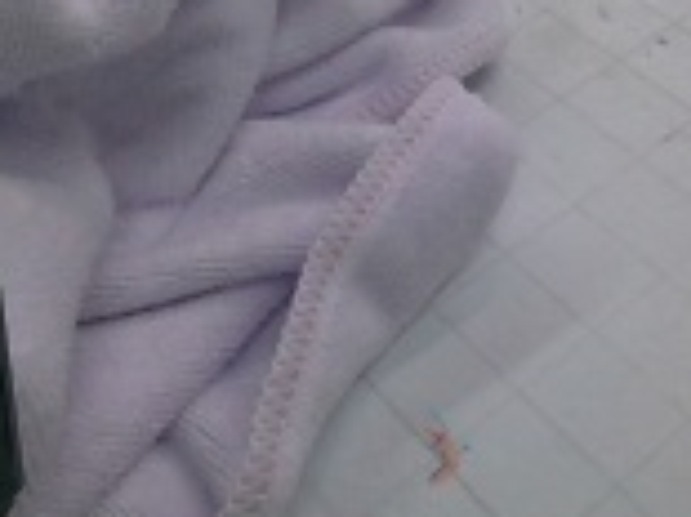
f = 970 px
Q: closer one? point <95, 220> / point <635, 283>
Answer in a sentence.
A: The nearer one is point <95, 220>.
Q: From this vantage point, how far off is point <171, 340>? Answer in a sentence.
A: Its depth is about 17.4 cm.
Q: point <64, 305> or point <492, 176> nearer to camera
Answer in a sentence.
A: Point <64, 305> is closer.
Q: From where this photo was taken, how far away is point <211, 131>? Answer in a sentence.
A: I'd estimate 18.2 cm.
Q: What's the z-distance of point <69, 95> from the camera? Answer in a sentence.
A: The camera is 16.2 cm from point <69, 95>.
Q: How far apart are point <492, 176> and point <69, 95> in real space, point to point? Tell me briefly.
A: Straight line: 7.6 cm.
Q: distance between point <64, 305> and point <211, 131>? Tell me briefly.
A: About 4.9 cm apart.
